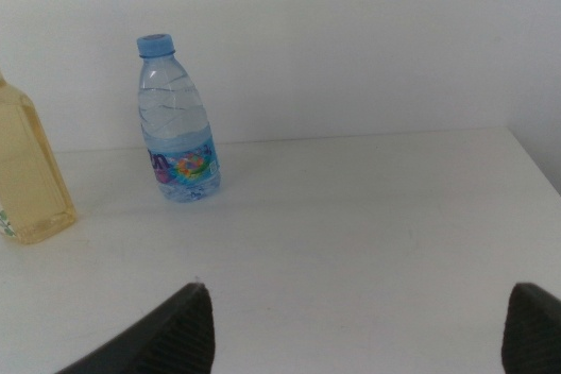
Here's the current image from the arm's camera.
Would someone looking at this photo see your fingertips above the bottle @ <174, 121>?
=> No.
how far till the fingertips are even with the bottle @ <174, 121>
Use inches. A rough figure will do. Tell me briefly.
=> Looking down the gripper's axis, the fingertips are behind the bottle @ <174, 121> by 15 inches.
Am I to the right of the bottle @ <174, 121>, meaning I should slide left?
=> Yes.
